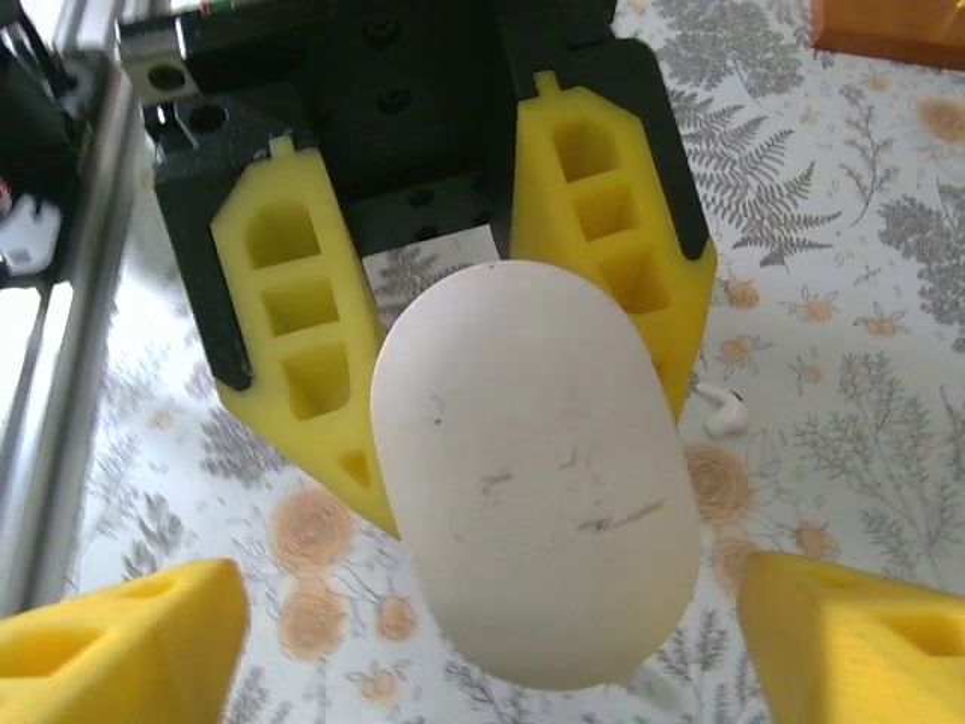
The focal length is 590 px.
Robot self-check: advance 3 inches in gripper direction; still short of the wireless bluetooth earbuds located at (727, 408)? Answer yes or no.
Yes
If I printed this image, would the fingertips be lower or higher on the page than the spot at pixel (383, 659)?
Higher
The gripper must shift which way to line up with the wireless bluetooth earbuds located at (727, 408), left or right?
Right
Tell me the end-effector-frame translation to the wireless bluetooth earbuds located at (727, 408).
4.8 inches right; 3.0 inches down; 7.4 inches forward
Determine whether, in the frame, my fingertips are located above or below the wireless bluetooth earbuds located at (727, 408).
Below
